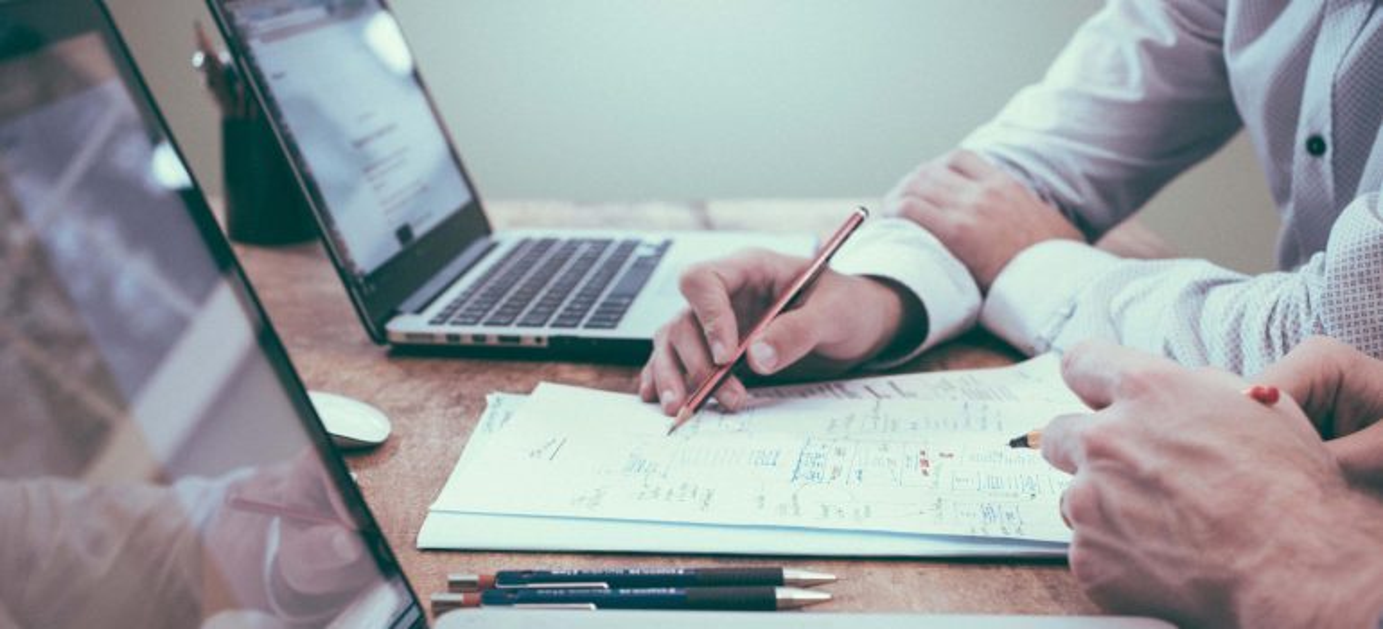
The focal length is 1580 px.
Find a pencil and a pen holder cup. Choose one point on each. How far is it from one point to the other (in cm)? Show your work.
Pencil: pixel (1249, 392), depth ≈ 59.5 cm
Pen holder cup: pixel (261, 187), depth ≈ 102.2 cm
Gap across the image ≈ 50.2 cm
Depth gap = 102.2 − 59.5 = 42.7 cm
Straight-line distance = √(gap across the image² + depth gap²) = √(50.2² + 42.7²) = 65.9 cm
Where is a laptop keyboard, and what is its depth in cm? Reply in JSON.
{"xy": [557, 284], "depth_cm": 89.7}
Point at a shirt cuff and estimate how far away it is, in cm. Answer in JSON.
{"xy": [915, 275], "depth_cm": 82.8}
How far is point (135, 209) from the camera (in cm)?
51.4
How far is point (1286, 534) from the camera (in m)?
0.568
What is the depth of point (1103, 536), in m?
0.582
